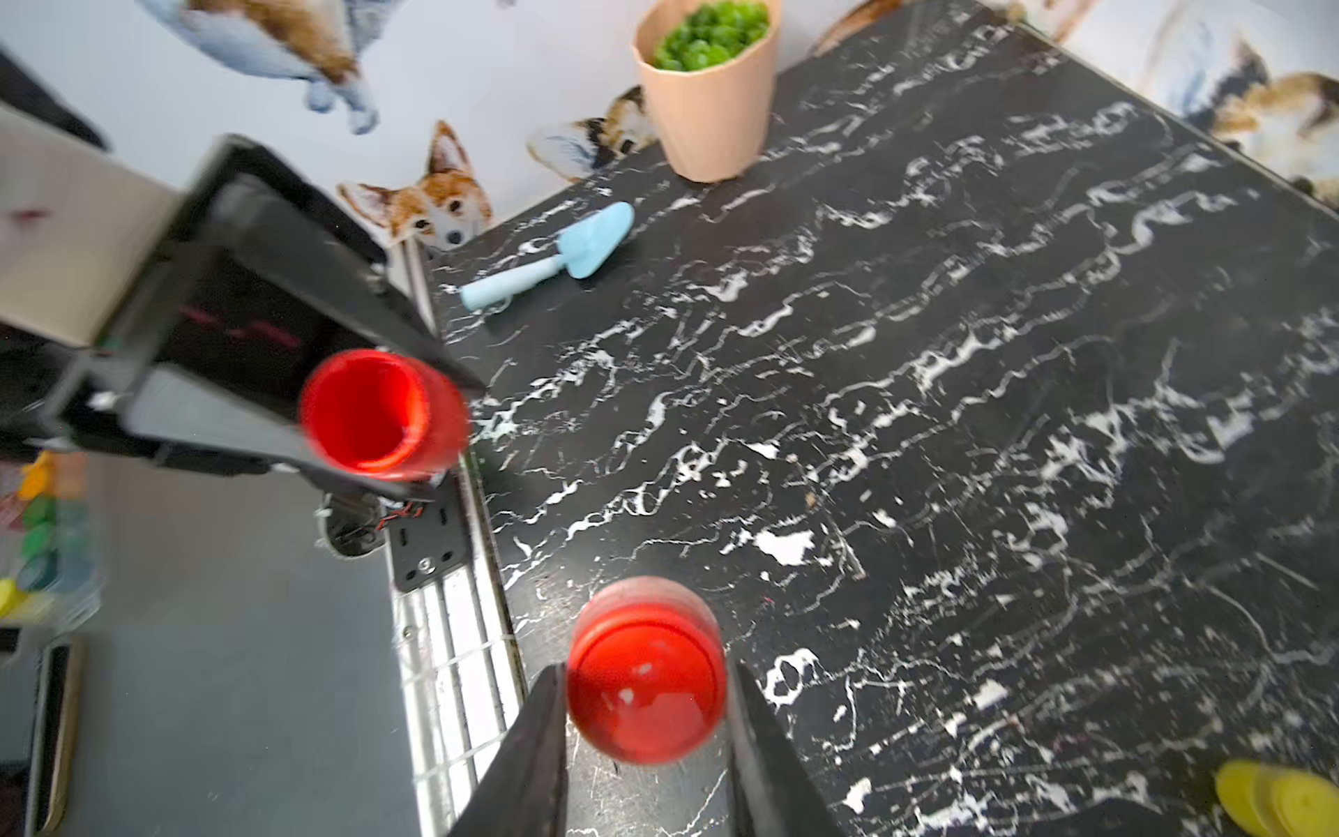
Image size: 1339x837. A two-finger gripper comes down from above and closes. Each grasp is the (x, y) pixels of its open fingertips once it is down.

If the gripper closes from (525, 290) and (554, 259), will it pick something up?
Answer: No

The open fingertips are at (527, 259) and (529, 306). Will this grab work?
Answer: Yes

